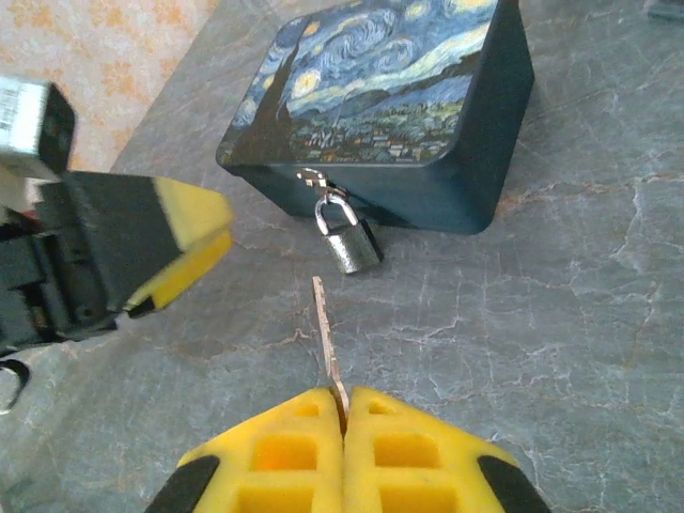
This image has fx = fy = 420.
Measured point to point, the hasp at (310,176) and the worktop at (555,321) are 0.15 m apart.
Measured point to point, the blue tin at (375,87) and the padlock at (350,242) are 0.09 m apart.
Measured point to point, the spot at (317,253) and the spot at (422,48) are 0.15 m apart.
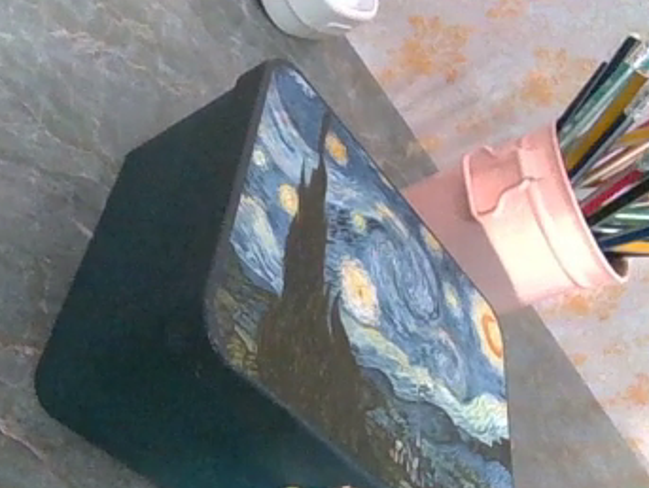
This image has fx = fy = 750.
Measured point to point, the blue tin at (171,354) and the spot at (612,483) are 0.60 m apart.
Measured point to point, the spot at (159,294) and the spot at (534,182) are 0.25 m apart.
Measured point to point, the spot at (216,331) and the spot at (426,297) are 0.13 m apart.
